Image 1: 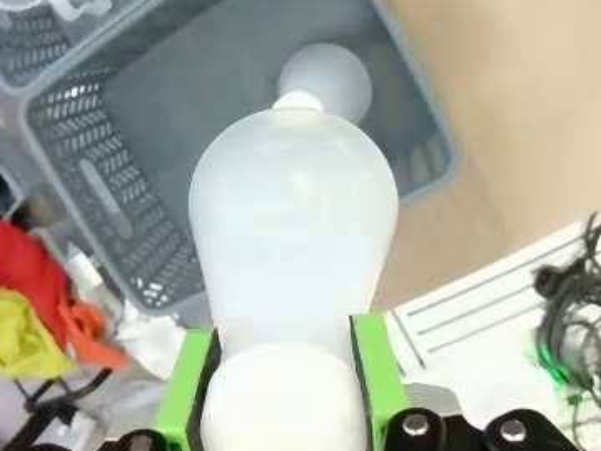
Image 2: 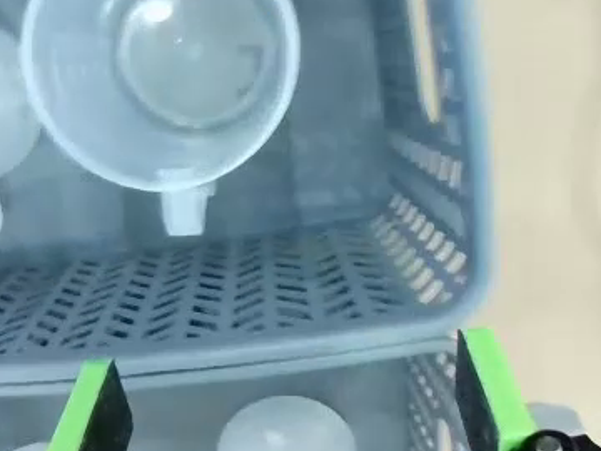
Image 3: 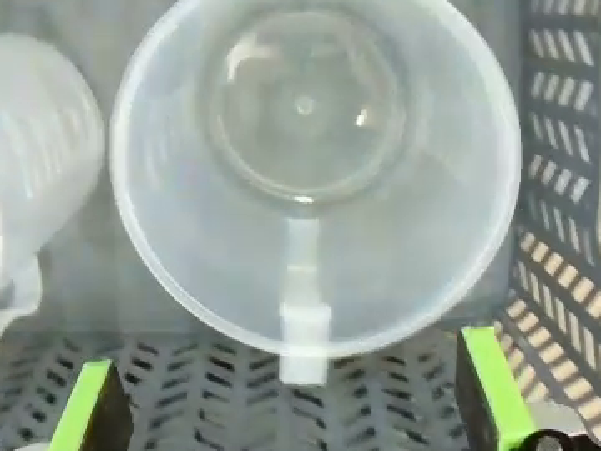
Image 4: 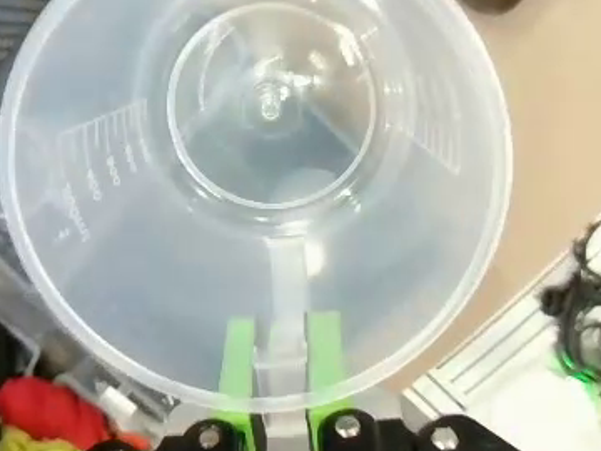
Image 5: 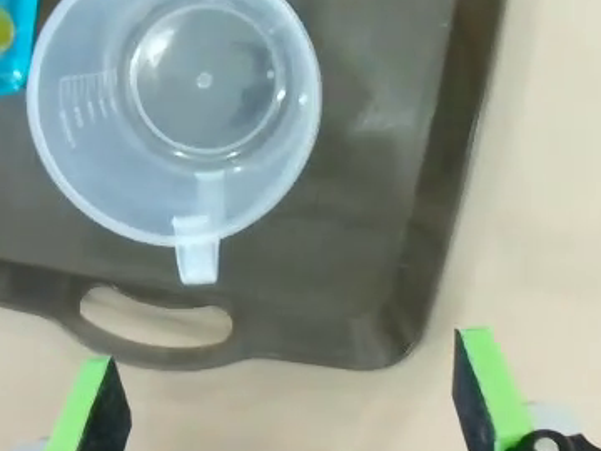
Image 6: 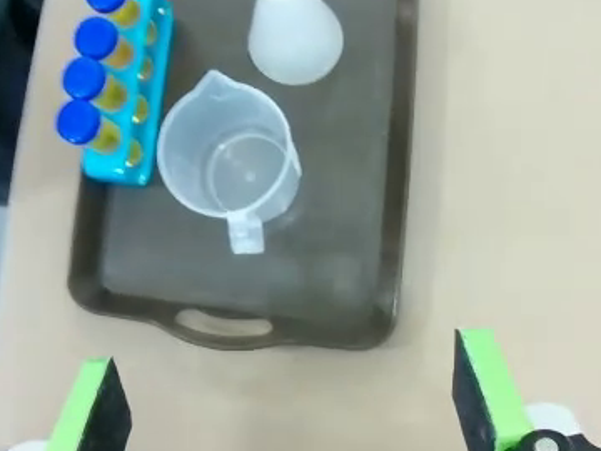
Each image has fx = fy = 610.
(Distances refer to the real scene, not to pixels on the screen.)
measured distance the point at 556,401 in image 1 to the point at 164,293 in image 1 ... 49.3 cm
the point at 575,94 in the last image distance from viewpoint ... 51.3 cm
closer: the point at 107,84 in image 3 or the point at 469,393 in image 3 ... the point at 469,393 in image 3
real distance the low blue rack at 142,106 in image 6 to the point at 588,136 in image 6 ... 40.2 cm
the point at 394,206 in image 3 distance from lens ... 22.0 cm
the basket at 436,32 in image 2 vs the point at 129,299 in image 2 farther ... the point at 129,299 in image 2
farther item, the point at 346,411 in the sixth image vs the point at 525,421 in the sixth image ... the point at 346,411 in the sixth image
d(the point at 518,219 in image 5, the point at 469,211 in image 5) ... 3.1 cm
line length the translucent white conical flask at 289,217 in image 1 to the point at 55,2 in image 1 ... 38.4 cm
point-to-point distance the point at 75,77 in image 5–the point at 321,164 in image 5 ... 14.1 cm
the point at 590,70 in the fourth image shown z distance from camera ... 54.6 cm
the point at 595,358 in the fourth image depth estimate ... 74.3 cm
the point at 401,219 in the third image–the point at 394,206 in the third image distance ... 1.6 cm
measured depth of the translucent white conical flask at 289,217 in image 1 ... 18.6 cm
